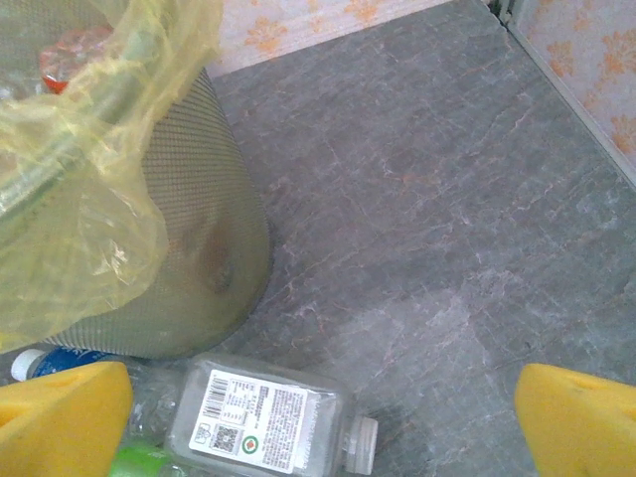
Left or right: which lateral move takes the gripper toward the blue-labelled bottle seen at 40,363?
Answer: Left.
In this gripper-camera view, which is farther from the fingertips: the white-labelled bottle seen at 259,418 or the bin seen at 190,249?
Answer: The white-labelled bottle.
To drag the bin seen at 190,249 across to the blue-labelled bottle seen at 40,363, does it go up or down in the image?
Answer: Down.
